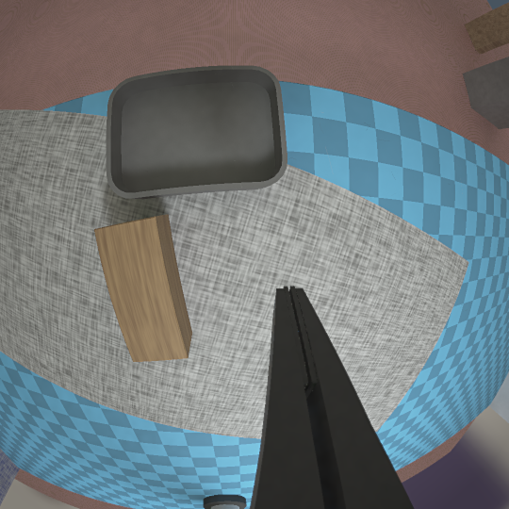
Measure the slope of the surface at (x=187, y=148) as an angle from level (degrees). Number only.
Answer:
0
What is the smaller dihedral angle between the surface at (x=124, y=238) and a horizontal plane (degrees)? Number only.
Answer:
0
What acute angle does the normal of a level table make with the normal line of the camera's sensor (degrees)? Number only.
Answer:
15
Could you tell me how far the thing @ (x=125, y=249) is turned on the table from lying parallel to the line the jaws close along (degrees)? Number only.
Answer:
83
